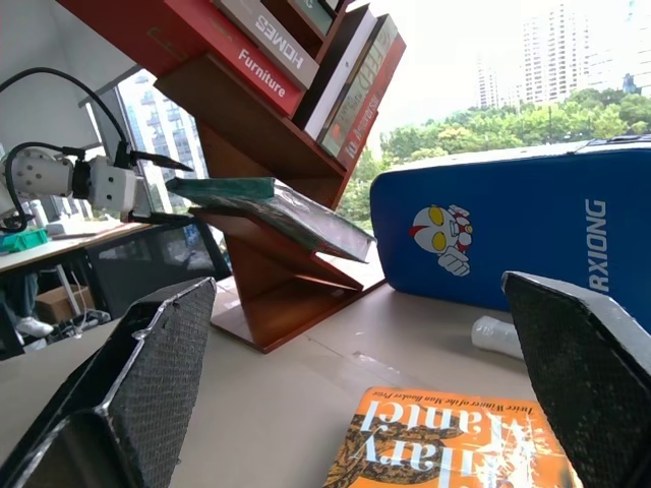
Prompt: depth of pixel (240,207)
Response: approximately 42.1 cm

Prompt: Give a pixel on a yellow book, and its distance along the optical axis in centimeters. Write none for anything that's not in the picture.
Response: (448,442), 24.3 cm

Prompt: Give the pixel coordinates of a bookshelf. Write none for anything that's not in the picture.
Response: (274,284)

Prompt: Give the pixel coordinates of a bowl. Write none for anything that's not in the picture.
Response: none

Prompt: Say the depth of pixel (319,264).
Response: approximately 49.0 cm

